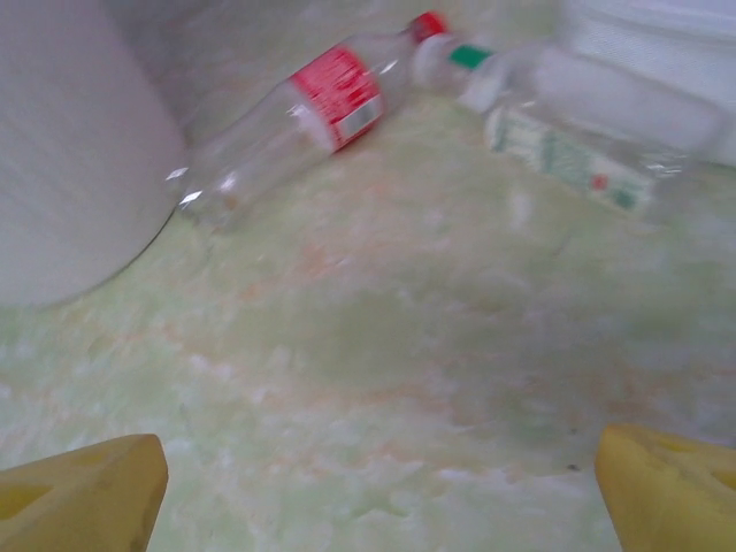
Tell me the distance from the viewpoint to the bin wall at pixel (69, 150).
Around 272 millimetres

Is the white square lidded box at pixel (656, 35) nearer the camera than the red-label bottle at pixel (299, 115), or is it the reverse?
The white square lidded box

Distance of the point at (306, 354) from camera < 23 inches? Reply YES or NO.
YES

